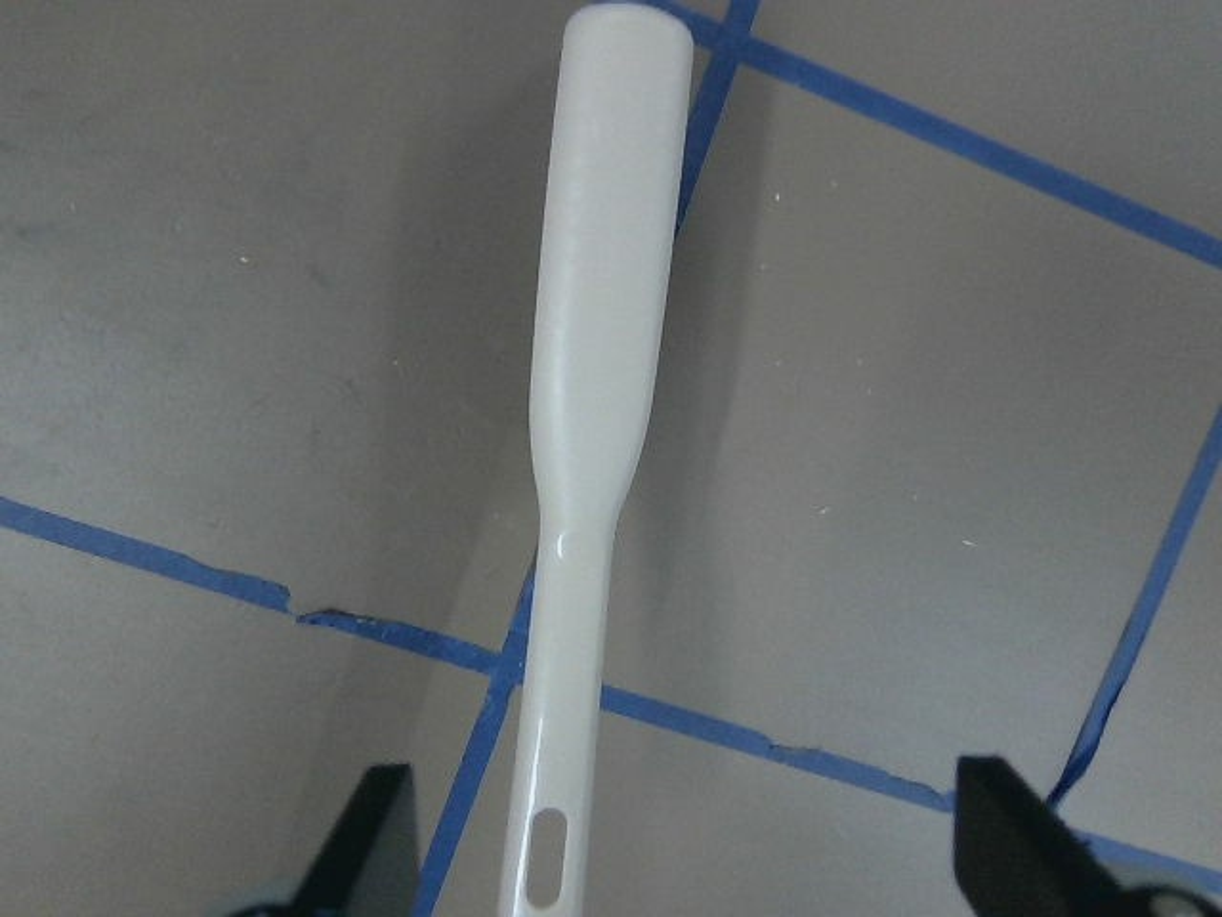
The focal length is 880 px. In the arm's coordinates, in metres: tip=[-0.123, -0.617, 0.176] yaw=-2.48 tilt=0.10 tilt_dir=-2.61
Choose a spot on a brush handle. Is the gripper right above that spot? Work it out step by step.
Brush handle: at (625, 58)
Going straight down, the gripper lands at: (604, 569)
Gap right in the image ≈ 0.003 m
Gap up in the image ≈ 0.162 m
Image right, in the arm's axes = (cos(yaw), sin(yaw)) = (cos(-2.48), sin(-2.48)) = (-0.789, -0.614)
Image up, in the arm's axes = (-sin(yaw), cos(yaw)) = (0.614, -0.789)
Move = gap right × image right + gap up × image up = 0.003 × (-0.789, -0.614) + 0.162 × (0.614, -0.789) = (0.097, -0.130) m
Goal = tip + move = (-0.123, -0.617) + (0.097, -0.130) = (-0.026, -0.747) m
Length of the move = √(0.097² + (-0.130)²) = 0.162 m
Lined up (within 0.02 m)? 0.162 ≥ 0.02, so no
